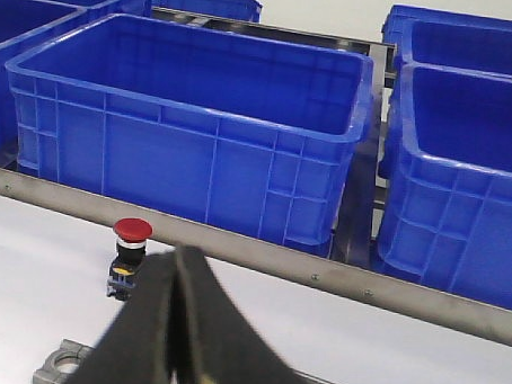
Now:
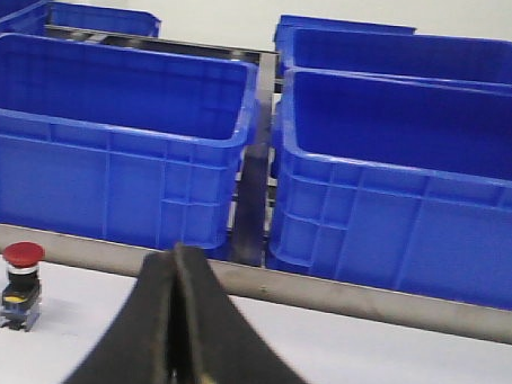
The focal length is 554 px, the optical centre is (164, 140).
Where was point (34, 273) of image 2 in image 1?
[142, 248]
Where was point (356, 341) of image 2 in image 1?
[467, 357]
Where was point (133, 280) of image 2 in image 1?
[232, 267]
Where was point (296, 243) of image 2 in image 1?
[408, 249]
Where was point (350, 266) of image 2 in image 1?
[466, 279]
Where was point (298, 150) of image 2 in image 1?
[419, 152]
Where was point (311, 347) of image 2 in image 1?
[418, 357]
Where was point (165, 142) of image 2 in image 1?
[277, 132]
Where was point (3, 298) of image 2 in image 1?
[112, 269]
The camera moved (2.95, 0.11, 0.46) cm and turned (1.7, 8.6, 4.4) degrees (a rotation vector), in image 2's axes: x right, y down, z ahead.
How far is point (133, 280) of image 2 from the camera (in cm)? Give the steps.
Match in image 1: (232, 267)
Lens distortion: small
Without the rotation = (232, 267) rotated by (-1.7, -8.6, -4.4) degrees = (159, 281)
Shift in x = 159 - 133 = 26 px
Pixels from centre = 159 - 164 = -5 px
Depth = (focal length · move right - pixels from centre · move ahead) / shift = (554 · 2.95 - (-5) · 0.46) / 26 = (1634.3 - (-2.3)) / 26 = 1636.6 / 26 = 62.9 cm
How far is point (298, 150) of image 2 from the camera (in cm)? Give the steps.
Match in image 1: (419, 152)
Lens distortion: small
Without the rotation = (419, 152) rotated by (-1.7, -8.6, -4.4) degrees = (325, 152)
Shift in x = 325 - 298 = 27 px
Pixels from centre = 325 - 164 = 161 px
Depth = (focal length · move right - pixels from centre · move ahead) / shift = (554 · 2.95 - 161 · 0.46) / 27 = (1634.3 - 74.06) / 27 = 1560.24 / 27 = 57.8 cm
